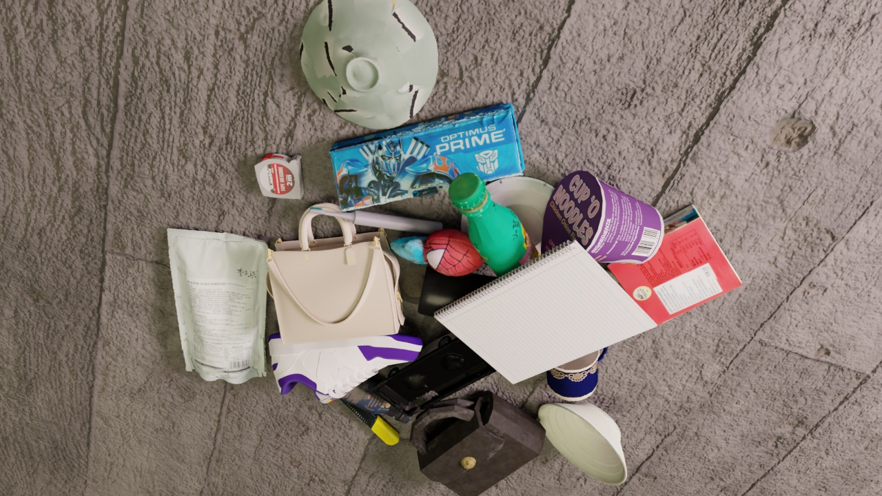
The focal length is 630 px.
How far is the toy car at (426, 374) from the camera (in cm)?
101.9
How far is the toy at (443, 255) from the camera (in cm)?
88.0
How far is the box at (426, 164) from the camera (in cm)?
81.1
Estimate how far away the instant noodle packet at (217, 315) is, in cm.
98.8
